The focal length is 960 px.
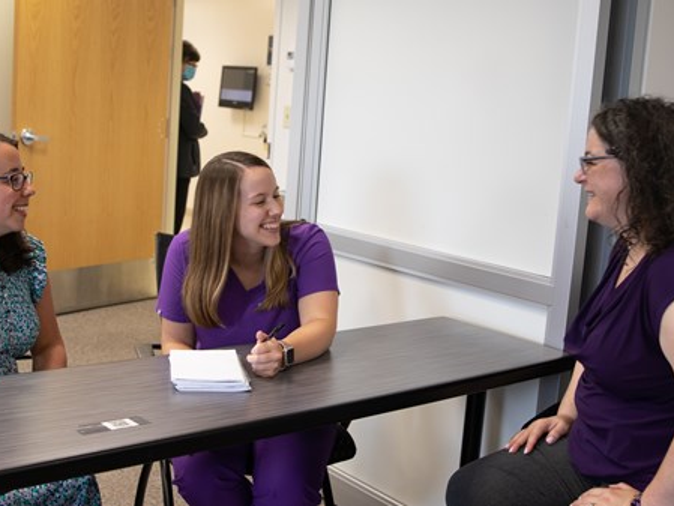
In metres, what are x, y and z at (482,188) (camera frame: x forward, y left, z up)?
(2.70, -0.40, 0.18)

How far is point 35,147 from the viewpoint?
4979mm

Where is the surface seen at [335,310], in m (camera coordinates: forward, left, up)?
(2.42, 0.00, -0.14)

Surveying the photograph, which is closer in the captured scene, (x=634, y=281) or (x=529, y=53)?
(x=634, y=281)

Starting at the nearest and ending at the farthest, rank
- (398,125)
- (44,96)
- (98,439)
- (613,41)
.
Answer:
(98,439) → (613,41) → (398,125) → (44,96)

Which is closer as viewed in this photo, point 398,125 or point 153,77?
point 398,125

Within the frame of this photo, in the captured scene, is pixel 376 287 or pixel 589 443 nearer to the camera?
pixel 589 443

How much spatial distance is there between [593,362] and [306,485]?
73 cm

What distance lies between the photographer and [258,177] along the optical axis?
2.40m

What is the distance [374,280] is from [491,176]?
56 cm

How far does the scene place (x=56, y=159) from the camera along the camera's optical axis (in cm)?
509

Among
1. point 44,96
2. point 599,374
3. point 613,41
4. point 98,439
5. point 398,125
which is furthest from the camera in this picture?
point 44,96

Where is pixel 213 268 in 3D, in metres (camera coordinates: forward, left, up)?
(2.36, 0.30, -0.04)

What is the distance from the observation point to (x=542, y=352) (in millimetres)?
2480

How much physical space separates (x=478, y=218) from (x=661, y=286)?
0.93m

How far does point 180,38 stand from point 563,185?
12.5ft

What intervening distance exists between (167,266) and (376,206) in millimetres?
828

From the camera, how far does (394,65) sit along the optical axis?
2930 millimetres

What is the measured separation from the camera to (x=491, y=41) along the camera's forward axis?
266cm

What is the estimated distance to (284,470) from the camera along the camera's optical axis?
2.24 m

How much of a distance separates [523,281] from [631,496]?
32.5 inches

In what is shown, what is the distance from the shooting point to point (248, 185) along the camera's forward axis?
7.85 ft

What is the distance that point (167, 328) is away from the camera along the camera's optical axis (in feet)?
7.92
